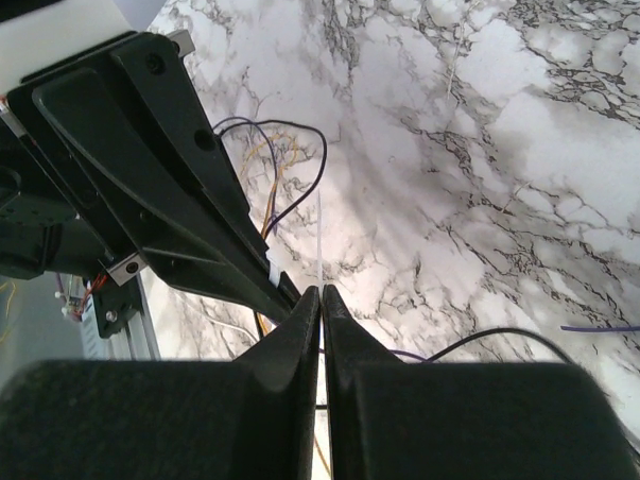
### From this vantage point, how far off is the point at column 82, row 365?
34 mm

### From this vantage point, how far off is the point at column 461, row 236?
243 mm

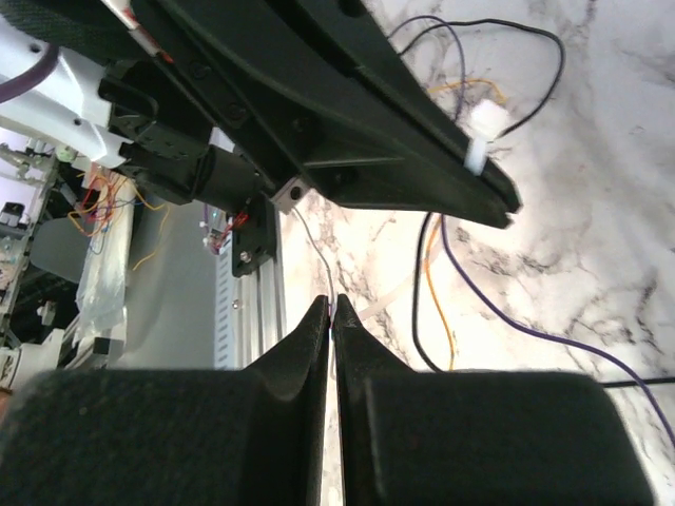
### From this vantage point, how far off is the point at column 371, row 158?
141 mm

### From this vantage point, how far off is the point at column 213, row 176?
426 mm

